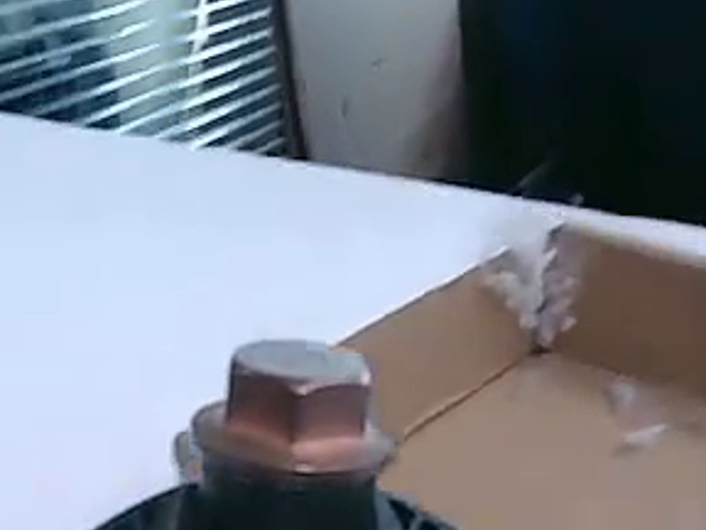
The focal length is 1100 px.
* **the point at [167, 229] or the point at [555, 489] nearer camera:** The point at [555, 489].
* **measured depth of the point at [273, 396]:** 0.114 meters.
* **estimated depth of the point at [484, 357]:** 0.304 meters.
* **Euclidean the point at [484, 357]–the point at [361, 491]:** 0.190 meters.
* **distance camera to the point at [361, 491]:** 0.116 meters.
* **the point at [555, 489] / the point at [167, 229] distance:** 0.239 meters.
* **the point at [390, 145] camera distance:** 1.195 meters.
